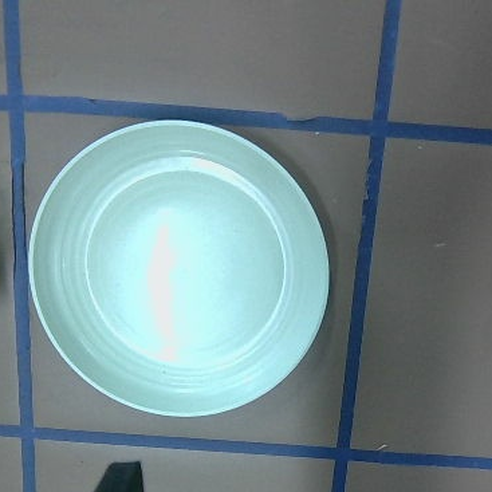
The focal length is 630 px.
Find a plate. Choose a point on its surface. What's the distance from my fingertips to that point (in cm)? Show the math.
Where the fingertips would meet: pixel (331, 472), depth ≈ 15.9 cm
Plate: pixel (178, 268), depth ≈ 42.9 cm
Forward = object depth - fingertip depth = 42.9 - 15.9 = 27.0 cm
Right of the fingertips ≈ -8.5 cm
Down from the fingertips ≈ -7.4 cm
Distance = √(forward² + right² + down²) = √(27.0² + (-8.5)² + (-7.4)²) = 29.3 cm
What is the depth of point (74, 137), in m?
0.413
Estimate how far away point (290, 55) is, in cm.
39.9
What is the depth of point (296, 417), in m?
0.466
